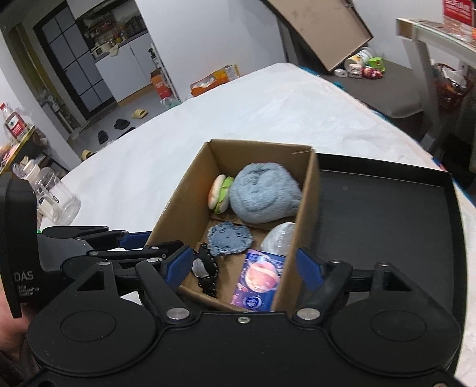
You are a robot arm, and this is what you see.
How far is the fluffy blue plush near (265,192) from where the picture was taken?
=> 10.2 in
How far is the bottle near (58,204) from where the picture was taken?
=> 18.0 in
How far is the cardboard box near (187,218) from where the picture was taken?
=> 11.2 in
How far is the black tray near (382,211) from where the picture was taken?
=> 10.9 in
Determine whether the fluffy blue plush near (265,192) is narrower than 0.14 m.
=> Yes
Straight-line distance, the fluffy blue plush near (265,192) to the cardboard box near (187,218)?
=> 4.2 in
